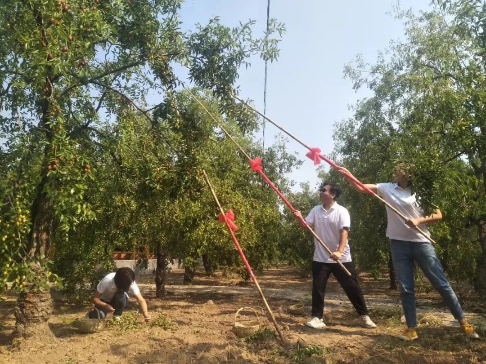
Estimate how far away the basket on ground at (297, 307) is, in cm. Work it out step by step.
Edge pixels: (288, 307), (304, 307)
Physical size ≈ 24.4 cm
Apparent size = 304 − 288 = 16 px
Focal length ≈ 410 px
Distance = focal length × physical size / apparent size = 410 × 24.4 / 16 = 625.2 cm
